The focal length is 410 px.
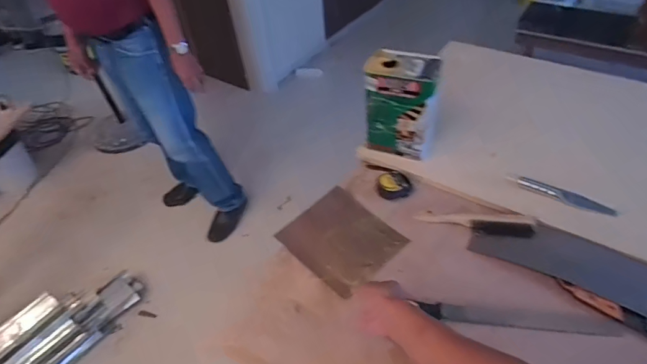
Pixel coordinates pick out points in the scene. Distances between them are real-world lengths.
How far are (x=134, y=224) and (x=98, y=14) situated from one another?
118.5 cm

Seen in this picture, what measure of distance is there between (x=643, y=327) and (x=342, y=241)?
550mm

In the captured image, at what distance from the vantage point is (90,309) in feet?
5.225

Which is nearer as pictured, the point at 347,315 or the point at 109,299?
the point at 347,315

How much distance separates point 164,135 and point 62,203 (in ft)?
3.144

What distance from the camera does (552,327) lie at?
72.3 cm

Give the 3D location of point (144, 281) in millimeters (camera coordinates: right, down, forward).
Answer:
(-768, 429, 1754)

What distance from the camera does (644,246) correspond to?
0.895 m

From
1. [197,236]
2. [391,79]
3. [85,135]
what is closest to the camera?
[391,79]

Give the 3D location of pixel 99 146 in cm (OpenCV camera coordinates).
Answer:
(-132.2, -21.0, 240.0)

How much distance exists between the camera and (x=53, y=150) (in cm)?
240.4

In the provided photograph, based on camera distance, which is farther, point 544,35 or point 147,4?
point 544,35

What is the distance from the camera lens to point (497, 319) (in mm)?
744

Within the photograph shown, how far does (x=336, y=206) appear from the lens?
2.936 ft

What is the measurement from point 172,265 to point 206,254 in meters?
0.169

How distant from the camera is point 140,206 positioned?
2199mm

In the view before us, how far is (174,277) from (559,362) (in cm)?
142.2

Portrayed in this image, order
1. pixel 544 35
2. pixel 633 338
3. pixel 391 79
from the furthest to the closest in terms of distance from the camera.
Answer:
pixel 544 35
pixel 391 79
pixel 633 338

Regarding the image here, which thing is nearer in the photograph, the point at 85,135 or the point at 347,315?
the point at 347,315

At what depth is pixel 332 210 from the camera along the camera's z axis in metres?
0.888

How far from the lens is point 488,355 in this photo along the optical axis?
46.2cm

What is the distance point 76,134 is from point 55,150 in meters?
0.144

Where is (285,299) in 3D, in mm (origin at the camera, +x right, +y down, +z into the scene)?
(-74, 227, 791)
